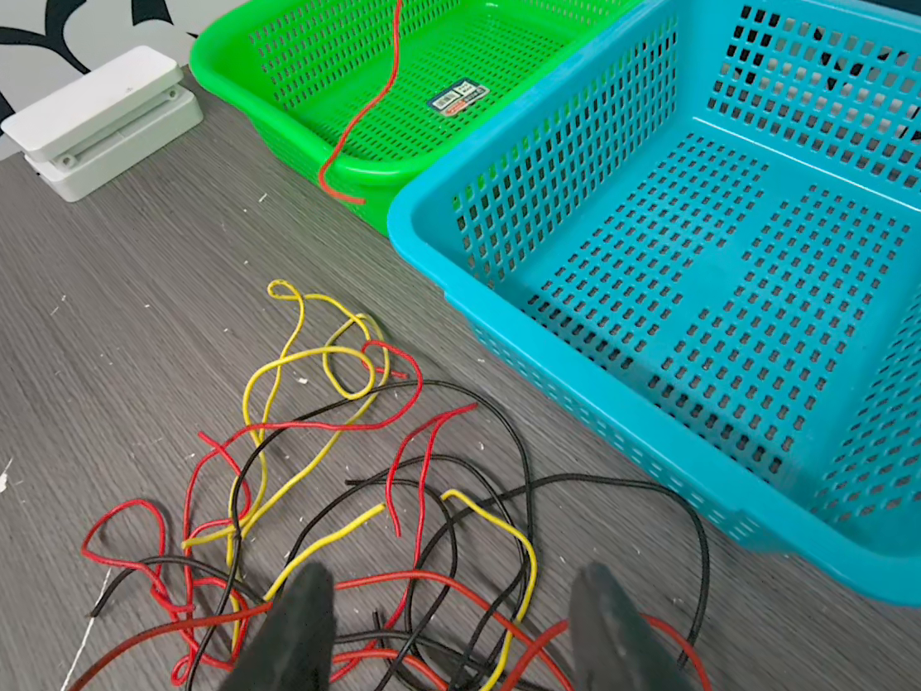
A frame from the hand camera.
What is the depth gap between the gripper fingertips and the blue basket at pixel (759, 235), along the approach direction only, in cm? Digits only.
29.5

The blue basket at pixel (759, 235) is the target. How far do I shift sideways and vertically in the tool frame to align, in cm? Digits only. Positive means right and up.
(20.4, -6.5)

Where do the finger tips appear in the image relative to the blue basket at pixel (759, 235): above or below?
below

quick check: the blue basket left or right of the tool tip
right

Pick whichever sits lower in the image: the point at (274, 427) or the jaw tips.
the jaw tips

